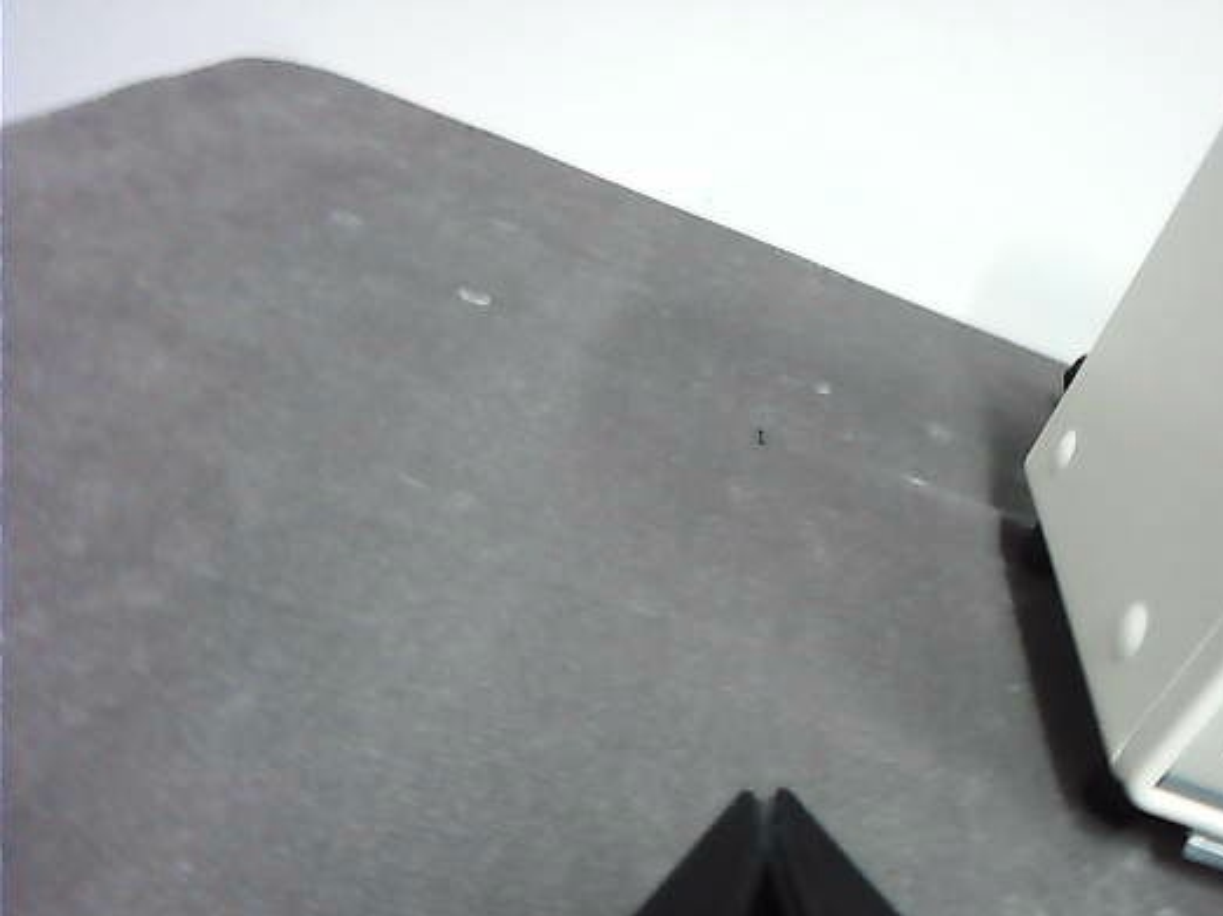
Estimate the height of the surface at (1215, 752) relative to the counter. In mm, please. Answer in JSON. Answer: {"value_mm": 54}
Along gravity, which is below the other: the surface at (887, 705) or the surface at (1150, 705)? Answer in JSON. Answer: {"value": "surface at (887, 705)"}
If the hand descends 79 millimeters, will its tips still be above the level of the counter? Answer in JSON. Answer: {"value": true}
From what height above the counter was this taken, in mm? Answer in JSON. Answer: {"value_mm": 208}
